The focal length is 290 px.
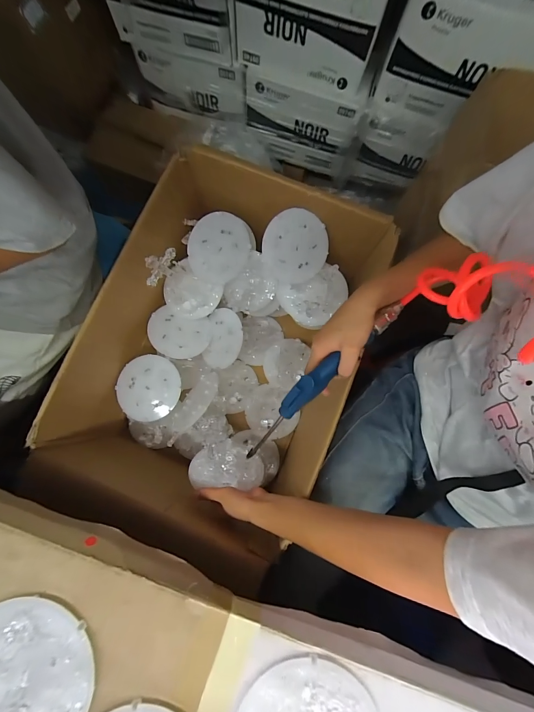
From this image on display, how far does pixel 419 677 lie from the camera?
10.87 inches

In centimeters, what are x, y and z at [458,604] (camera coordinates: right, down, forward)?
(14.5, 18.9, 22.2)

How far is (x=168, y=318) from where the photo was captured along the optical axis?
625mm

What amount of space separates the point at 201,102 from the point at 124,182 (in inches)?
15.83

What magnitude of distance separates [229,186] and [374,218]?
0.915 feet

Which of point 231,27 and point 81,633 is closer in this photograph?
point 81,633

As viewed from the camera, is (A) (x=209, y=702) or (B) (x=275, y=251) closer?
(A) (x=209, y=702)

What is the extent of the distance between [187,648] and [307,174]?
4.456 ft

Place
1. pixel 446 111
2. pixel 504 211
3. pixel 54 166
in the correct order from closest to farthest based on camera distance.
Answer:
pixel 504 211, pixel 54 166, pixel 446 111

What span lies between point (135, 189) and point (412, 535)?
1.360 metres

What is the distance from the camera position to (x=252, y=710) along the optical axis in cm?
25.6

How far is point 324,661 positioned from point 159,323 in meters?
0.571

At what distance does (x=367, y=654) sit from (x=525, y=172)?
18.76 inches

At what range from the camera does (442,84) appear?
779 millimetres

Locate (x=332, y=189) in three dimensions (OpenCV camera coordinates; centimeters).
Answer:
(26.8, -68.6, 120.1)

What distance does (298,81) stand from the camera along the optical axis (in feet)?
2.947

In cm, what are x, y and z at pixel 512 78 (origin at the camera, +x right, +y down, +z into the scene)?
(51.9, -58.7, 61.7)

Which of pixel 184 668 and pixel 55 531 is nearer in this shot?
pixel 184 668

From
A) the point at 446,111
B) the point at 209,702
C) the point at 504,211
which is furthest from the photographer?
the point at 446,111

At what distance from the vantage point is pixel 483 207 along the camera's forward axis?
0.320 m

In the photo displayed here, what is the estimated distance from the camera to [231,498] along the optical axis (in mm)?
438

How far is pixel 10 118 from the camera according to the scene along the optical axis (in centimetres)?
34.0

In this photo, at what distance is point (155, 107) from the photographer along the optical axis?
1154mm
